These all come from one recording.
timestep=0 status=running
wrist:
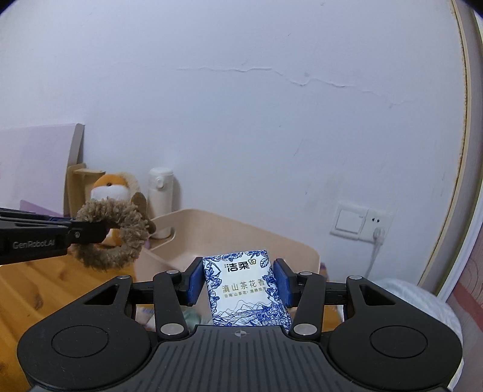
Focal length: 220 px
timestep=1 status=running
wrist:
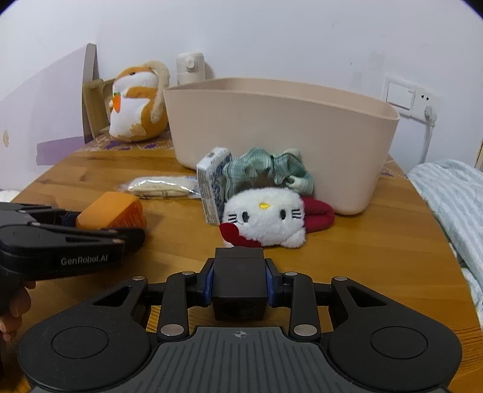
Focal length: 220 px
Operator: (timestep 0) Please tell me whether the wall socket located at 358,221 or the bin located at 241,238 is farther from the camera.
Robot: the wall socket
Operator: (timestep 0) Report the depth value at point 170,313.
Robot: about 6.5 centimeters
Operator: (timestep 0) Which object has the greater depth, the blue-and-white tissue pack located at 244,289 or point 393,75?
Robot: point 393,75
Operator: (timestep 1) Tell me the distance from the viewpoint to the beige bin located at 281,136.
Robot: about 20.1 centimeters
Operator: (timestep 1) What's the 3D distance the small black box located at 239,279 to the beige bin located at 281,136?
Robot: about 14.3 centimeters
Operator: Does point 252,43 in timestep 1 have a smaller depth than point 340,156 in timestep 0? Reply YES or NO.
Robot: YES
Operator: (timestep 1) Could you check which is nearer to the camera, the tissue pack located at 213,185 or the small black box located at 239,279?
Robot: the small black box
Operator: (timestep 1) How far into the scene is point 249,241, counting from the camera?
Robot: about 18.1 centimeters
